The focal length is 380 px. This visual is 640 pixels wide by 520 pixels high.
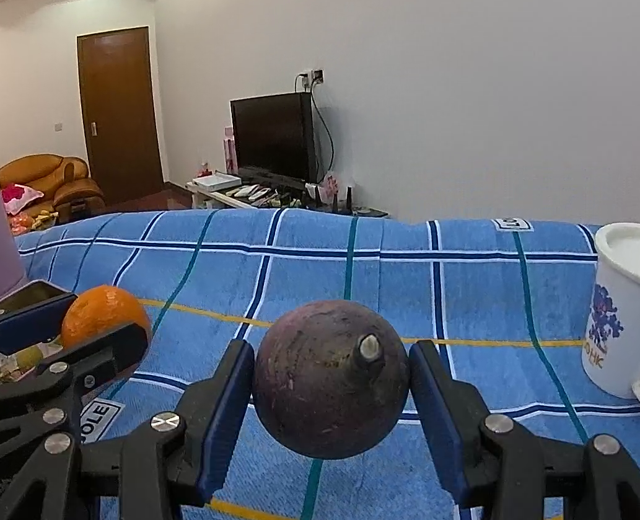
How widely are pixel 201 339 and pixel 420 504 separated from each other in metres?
0.205

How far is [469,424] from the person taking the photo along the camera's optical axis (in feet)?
0.245

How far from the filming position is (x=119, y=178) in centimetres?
388.5

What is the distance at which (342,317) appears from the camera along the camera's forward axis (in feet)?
0.358

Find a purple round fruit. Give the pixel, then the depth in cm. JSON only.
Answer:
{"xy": [331, 381], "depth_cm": 9.7}

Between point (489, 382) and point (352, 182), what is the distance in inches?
63.38

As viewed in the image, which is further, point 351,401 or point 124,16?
point 124,16

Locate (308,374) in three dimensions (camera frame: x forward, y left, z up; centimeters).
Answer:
(9.9, 0.3, -3.1)

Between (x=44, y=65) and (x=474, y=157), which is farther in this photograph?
(x=44, y=65)

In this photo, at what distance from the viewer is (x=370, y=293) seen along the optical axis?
0.315 meters

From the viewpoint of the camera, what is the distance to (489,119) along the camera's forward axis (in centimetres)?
113.2

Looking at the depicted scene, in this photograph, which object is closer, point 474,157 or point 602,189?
point 602,189

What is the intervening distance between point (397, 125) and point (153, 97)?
3.548 m

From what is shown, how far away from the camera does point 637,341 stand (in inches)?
6.59

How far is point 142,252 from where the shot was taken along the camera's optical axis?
1.248 ft

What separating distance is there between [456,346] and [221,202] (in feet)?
6.698

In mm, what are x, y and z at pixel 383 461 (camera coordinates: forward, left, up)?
(180, -33, -107)

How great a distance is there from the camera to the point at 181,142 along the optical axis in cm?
353.9
